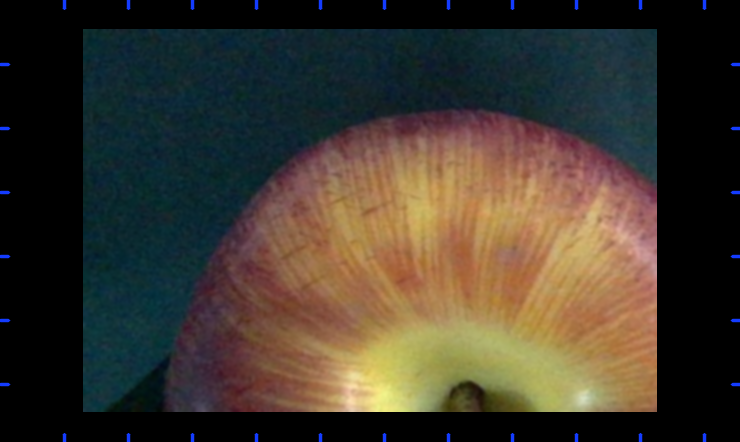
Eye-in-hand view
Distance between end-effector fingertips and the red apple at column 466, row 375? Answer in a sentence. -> The gap is 31 millimeters.
